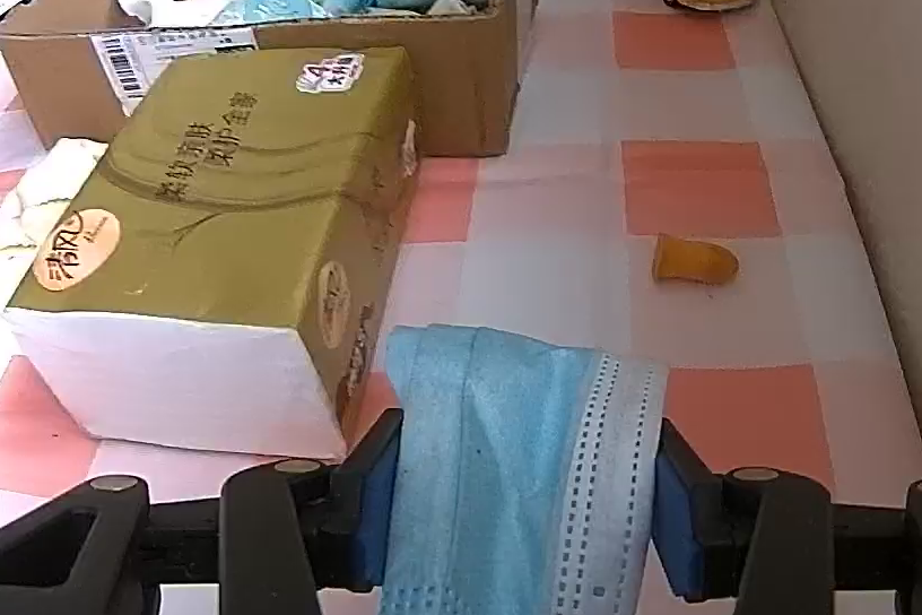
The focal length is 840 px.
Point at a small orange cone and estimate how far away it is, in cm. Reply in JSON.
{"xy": [695, 261], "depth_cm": 27.0}
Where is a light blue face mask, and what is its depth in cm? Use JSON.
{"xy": [525, 459], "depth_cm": 12.3}
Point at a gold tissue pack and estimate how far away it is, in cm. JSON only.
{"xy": [243, 233], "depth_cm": 21.6}
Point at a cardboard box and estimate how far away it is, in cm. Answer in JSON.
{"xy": [492, 75], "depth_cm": 30.3}
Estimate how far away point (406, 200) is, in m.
0.296
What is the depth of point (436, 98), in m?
0.311
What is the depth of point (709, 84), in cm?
36.3
